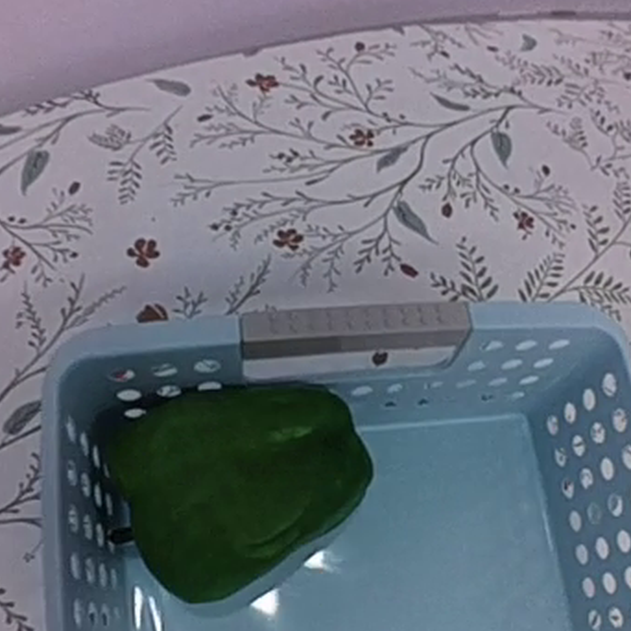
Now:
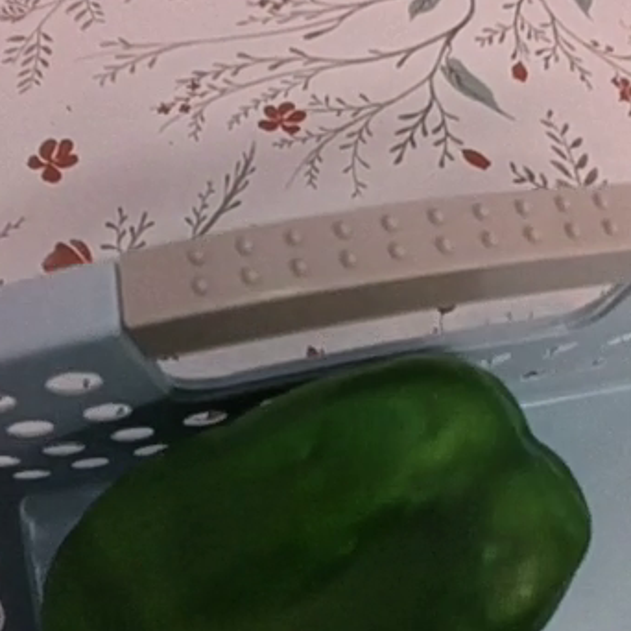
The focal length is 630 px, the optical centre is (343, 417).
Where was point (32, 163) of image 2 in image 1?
[129, 252]
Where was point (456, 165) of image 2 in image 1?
[395, 274]
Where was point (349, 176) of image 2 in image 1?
[327, 279]
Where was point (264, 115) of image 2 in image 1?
[277, 236]
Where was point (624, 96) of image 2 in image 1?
[521, 226]
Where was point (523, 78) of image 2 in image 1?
[448, 215]
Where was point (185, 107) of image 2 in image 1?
[228, 227]
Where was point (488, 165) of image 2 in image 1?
[416, 274]
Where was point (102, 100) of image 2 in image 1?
[175, 216]
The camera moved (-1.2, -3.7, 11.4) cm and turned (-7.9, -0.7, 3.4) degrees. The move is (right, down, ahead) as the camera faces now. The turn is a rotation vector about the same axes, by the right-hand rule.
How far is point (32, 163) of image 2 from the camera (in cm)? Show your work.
Same point in image 1: (129, 252)
Lens distortion: too large to triangulate
Estimated depth ≈ 17.1 cm
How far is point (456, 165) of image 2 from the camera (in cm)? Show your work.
Same point in image 1: (395, 274)
Lens distortion: too large to triangulate
Estimated depth ≈ 18.8 cm
